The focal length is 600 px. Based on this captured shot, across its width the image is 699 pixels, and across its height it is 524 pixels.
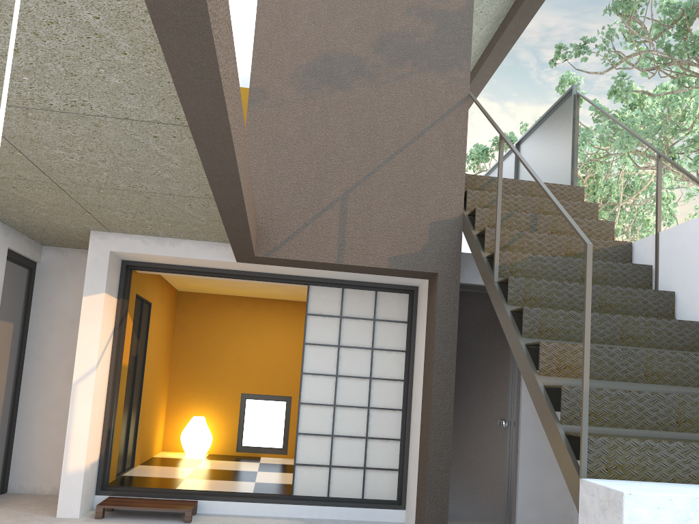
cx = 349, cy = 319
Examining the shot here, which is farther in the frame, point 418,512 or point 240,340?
point 240,340

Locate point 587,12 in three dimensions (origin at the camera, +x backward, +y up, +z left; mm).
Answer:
(-17382, 8839, -6861)

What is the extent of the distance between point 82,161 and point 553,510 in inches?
168

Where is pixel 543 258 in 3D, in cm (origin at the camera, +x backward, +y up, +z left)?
(-403, 41, -130)

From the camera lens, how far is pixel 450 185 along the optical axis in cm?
477

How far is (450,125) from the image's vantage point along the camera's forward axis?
4821 millimetres

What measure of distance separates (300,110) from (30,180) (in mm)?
2050

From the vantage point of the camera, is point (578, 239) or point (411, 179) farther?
point (411, 179)

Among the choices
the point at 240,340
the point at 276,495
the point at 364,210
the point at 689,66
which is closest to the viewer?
the point at 364,210

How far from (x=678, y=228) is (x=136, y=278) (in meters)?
4.46

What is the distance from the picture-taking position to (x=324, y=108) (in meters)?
4.71

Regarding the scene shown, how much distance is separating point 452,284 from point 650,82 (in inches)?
609

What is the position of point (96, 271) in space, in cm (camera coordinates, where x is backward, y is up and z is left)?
(-469, 37, 197)

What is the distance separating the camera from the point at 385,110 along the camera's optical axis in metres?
4.77

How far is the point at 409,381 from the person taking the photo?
5.25 metres

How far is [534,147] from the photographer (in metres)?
6.39

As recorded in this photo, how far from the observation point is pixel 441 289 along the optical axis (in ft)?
15.3

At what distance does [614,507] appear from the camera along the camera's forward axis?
7.71 feet

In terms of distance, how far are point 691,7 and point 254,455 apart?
6.71m

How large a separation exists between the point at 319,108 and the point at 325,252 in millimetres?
1145

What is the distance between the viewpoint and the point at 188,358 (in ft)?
25.5

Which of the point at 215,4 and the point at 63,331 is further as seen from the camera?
the point at 63,331

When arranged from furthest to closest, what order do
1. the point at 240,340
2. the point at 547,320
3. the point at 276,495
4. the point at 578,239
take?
the point at 240,340, the point at 276,495, the point at 578,239, the point at 547,320
